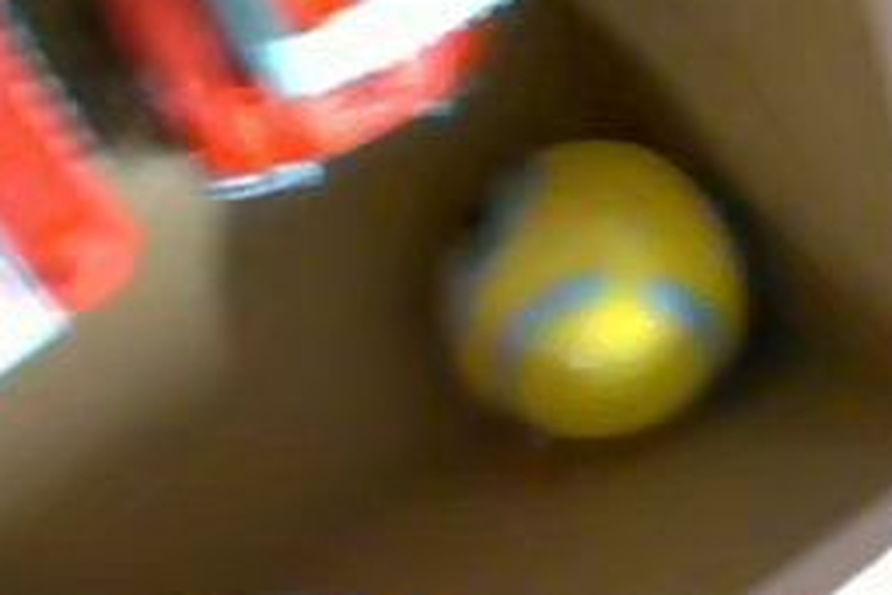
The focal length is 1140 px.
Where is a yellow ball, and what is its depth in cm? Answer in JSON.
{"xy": [599, 271], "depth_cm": 19.8}
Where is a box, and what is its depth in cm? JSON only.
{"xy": [236, 449], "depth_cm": 24.3}
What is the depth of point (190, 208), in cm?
22.5
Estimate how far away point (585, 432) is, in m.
0.21
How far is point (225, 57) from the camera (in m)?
0.17
